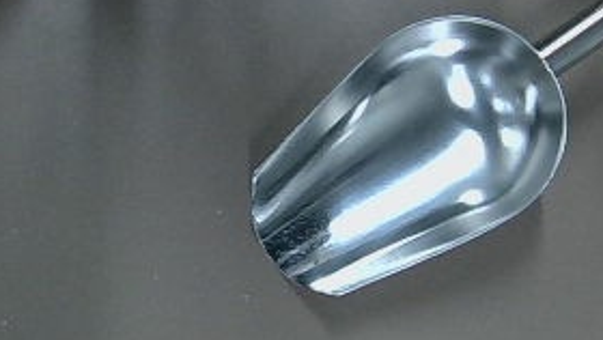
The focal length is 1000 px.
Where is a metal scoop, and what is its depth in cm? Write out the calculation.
Position in the image: (440, 136)
Opposite edges: (453, 18), (541, 193)
Size in pixels = √((541 − 453)² + (193 − 18)²) = 196 px
Physical size ≈ 8.8 cm
Distance = focal length × physical size / size in pixels = 1000 × 8.8 / 196 = 44.9 cm
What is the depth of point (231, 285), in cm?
47.2
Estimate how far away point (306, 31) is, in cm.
49.1
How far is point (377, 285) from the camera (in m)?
0.47
